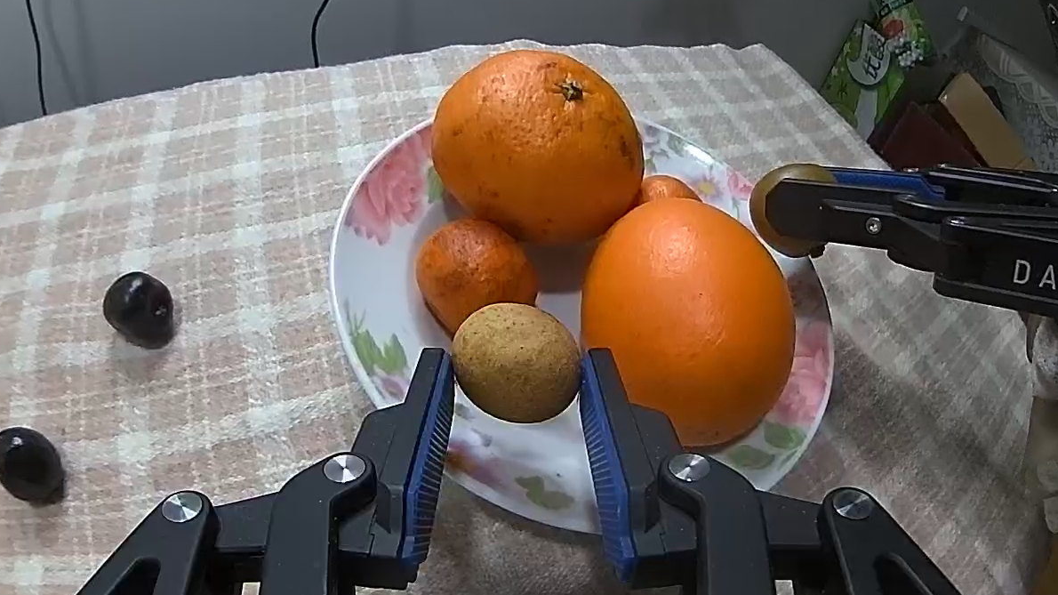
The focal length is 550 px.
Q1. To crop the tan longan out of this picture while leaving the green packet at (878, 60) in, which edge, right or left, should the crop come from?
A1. left

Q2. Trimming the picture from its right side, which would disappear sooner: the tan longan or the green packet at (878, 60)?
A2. the green packet

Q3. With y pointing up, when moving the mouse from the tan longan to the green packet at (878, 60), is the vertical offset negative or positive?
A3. positive

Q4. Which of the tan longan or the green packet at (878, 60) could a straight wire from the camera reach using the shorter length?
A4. the tan longan

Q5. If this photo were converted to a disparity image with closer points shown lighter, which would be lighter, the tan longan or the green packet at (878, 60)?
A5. the tan longan

